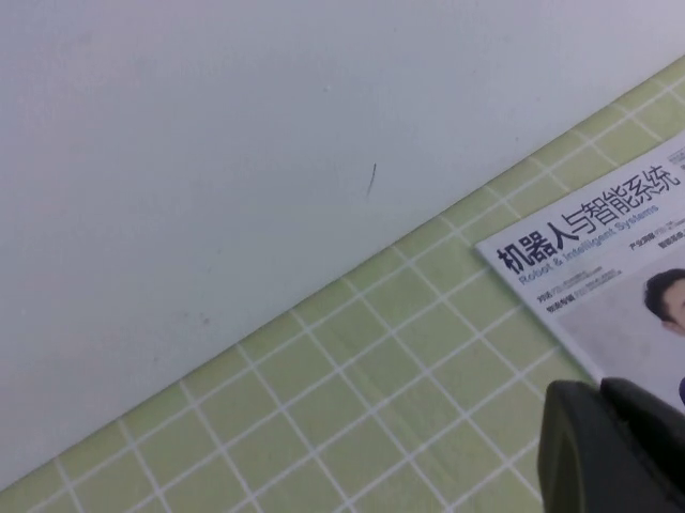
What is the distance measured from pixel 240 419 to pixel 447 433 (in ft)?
0.491

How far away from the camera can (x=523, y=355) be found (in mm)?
480

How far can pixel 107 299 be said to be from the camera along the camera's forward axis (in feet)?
1.277

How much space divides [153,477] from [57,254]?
0.195 metres

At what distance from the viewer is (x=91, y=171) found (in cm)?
30.9

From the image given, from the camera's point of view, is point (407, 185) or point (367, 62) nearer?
point (367, 62)

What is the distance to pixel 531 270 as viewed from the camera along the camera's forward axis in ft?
1.717

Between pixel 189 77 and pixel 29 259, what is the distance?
0.123 metres

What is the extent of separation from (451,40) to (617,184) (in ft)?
0.816

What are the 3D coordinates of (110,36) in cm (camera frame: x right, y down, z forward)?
(-9.3, -9.4, 26.8)

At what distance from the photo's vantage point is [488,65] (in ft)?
1.461

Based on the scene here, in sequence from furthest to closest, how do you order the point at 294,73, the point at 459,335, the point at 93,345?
the point at 459,335
the point at 93,345
the point at 294,73

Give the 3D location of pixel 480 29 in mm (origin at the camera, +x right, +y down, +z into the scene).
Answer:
(89, -149, 411)

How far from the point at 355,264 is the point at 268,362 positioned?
11.0 centimetres

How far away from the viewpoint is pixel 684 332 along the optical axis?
476 millimetres

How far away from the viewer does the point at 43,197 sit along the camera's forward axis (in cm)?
30.4

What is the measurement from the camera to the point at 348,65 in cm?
36.3

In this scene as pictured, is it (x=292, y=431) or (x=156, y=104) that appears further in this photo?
(x=292, y=431)

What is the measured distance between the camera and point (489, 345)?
19.22 inches

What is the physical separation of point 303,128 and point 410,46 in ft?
0.262

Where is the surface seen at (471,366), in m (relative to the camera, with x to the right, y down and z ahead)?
(0.099, 0.075, 0.480)

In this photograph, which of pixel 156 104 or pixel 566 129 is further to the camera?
pixel 566 129

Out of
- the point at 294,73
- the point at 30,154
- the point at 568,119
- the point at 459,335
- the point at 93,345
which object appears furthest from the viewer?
the point at 568,119
